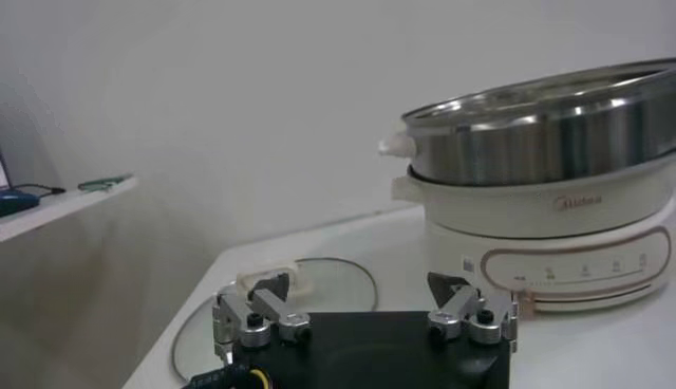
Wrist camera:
Seen from the camera, the spot at column 461, row 49 lies at a depth of 683 mm.
Looking through the camera, the steamer located at column 549, row 137 is about 295 mm away.
From the viewpoint of this photo, the spot at column 511, row 59 is 690 mm away.
Looking through the camera, the spot at column 133, row 295 is about 834 mm away.
The spot at column 507, row 139 lies at roughly 310 mm from the camera.
The distance between the lens and the spot at column 308, row 218 is 783 mm.
Of the spot at column 199, row 144 and the spot at column 561, row 173, nearest the camera position is the spot at column 561, row 173.
